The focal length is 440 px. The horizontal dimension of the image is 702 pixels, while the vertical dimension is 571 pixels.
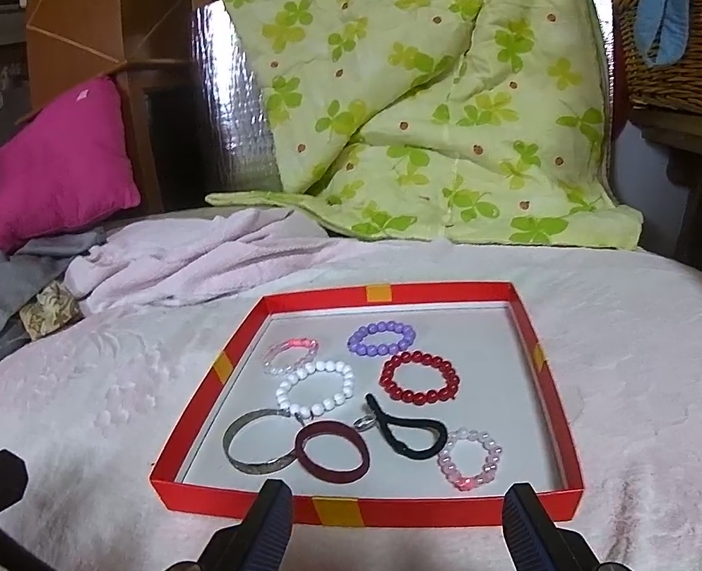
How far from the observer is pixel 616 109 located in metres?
0.798

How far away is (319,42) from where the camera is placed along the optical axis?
2.873 ft

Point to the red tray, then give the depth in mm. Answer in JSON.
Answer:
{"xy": [443, 509], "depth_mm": 203}

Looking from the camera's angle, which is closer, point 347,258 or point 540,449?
point 540,449

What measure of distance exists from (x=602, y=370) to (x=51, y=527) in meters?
0.474

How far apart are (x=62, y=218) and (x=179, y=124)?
42.5 cm

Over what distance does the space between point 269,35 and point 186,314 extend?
0.725 meters

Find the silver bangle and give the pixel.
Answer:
(252, 444)

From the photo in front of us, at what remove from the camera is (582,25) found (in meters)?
0.720

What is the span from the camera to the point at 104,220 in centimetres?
82.1

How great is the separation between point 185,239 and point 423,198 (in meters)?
0.424

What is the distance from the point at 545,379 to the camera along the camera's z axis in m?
0.290

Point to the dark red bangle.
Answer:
(330, 450)

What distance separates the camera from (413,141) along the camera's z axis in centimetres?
84.5

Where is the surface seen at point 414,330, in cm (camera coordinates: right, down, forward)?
(5.8, 4.1, 39.3)

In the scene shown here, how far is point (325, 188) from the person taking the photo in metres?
0.979

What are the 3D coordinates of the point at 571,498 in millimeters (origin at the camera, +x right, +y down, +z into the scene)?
(119, 111, 191)

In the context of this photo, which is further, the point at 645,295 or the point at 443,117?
the point at 443,117

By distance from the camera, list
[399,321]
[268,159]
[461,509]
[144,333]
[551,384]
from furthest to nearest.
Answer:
[268,159], [144,333], [399,321], [551,384], [461,509]

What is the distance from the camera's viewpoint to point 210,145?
109.9 centimetres
